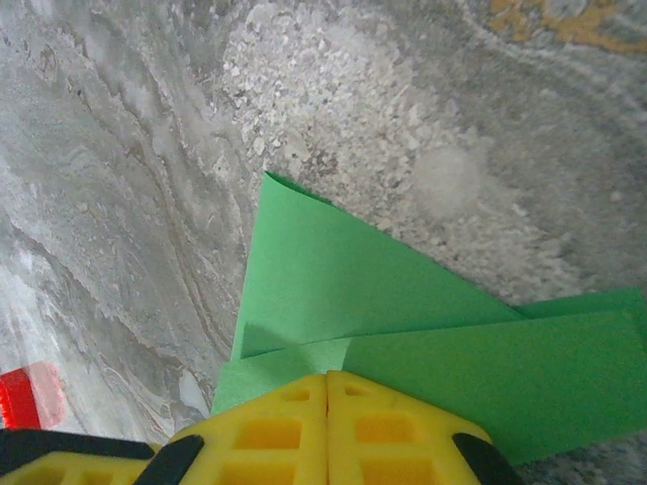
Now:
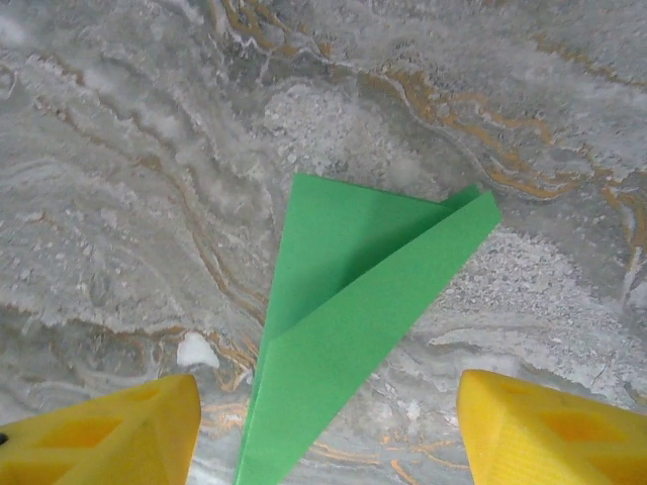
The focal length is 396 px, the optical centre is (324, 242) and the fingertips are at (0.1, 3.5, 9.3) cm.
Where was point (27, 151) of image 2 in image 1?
[72, 137]
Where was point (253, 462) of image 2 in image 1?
out of view
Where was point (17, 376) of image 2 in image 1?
[99, 353]
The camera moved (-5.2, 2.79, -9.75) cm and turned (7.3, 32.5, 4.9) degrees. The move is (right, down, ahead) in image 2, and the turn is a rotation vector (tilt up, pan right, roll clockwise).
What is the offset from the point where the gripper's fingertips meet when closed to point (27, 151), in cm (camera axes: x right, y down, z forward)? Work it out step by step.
Same point in image 1: (72, 137)
Lens distortion: small
Corrected for the turn = (72, 137) rotated by (-7.3, -32.5, -4.9) degrees = (-514, 174)
Disparity in x = -514 − 27 = -541 px
Pixels from centre = -514 − 324 = -838 px
Depth = (focal length × move right − pixels from centre × move ahead) / disparity = (396 × (-5.2) − (-838) × (-9.75)) / (-541) = (-2059.2 − 8170.5) / (-541) = -10229.7 / (-541) = 18.9 cm
Right of the camera ≈ -14.4 cm
Down from the camera ≈ -4.5 cm
Offset = (right, down, depth) − fingertips = (-14.4, -4.5, 18.9) − (0.1, 3.5, 9.3) = (-14.5, -8.0, 9.6) cm
Is that point where the fingertips would close? no
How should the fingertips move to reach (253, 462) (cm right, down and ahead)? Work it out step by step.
Same point in image 1: out of view, so can't triangulate
Depth by eye ≈ 17.0 cm
Right of the camera = (x − centre x) × depth / focal length = (253 − 324) × 17.0 / 396 = -3.0 cm
Down from the camera = (y − centre y) × depth / focal length = (462 − 242) × 17.0 / 396 = 9.4 cm
Offset = (right, down, depth) − fingertips = (-3.0, 9.4, 17.0) − (0.1, 3.5, 9.3) = (-3.1, 5.9, 7.7) cm
Is that point where the fingertips would close? no
